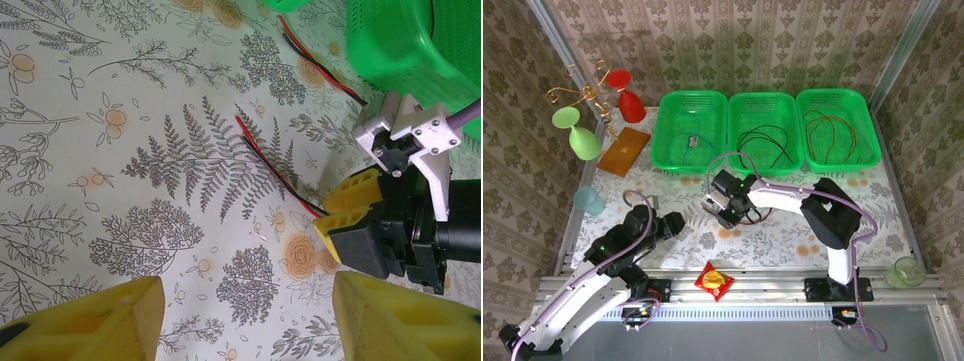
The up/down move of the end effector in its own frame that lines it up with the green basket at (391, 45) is 2.6 inches up.
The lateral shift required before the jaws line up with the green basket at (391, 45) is 5.7 inches right.
